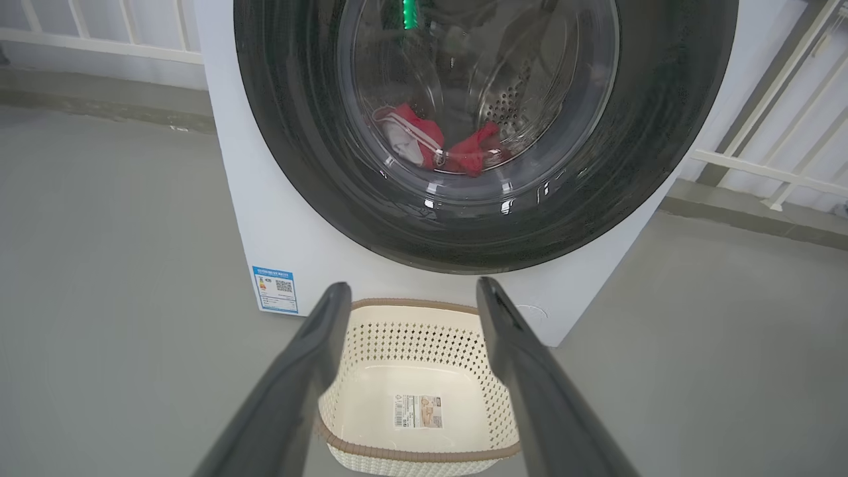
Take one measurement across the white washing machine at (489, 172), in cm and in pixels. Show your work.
Real size ≈ 52.3 cm
Edges: (226, 172), (675, 172)
Size in the image = 675 − 226 = 449 px
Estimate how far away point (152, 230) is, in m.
0.699
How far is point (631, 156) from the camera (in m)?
0.342
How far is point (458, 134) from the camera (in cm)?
45.4
